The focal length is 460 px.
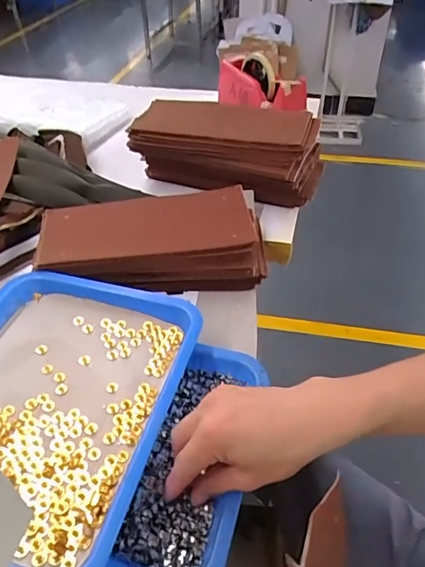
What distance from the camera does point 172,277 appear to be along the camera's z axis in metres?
0.551

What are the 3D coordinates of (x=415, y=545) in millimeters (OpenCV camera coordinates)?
(225, 291, 504)

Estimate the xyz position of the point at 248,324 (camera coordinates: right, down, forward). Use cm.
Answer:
(4.3, 4.8, 53.9)

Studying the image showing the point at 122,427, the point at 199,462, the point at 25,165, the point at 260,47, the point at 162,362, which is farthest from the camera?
the point at 260,47

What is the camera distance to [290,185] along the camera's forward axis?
24.72 inches

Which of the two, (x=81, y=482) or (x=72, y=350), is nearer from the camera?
(x=81, y=482)

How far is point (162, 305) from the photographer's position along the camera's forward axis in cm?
48.6

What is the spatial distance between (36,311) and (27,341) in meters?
0.040

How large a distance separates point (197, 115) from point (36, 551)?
0.619 m

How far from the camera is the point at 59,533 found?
1.112ft

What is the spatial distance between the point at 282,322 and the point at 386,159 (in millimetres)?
1213

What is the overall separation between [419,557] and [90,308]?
1.472 ft

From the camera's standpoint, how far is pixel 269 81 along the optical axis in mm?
837

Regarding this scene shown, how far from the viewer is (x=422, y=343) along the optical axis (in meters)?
1.364

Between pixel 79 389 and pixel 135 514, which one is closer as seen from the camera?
pixel 135 514

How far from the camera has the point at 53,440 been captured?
0.393 meters

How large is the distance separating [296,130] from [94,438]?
533mm

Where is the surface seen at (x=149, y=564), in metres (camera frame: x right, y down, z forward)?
(-0.047, 0.211, 0.344)

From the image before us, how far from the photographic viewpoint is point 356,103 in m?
2.337

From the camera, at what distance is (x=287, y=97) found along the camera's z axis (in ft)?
2.769

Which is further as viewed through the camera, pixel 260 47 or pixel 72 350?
pixel 260 47

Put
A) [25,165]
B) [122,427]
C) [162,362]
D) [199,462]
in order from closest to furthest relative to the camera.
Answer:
[199,462] < [122,427] < [162,362] < [25,165]

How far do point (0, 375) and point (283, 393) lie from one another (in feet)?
0.898
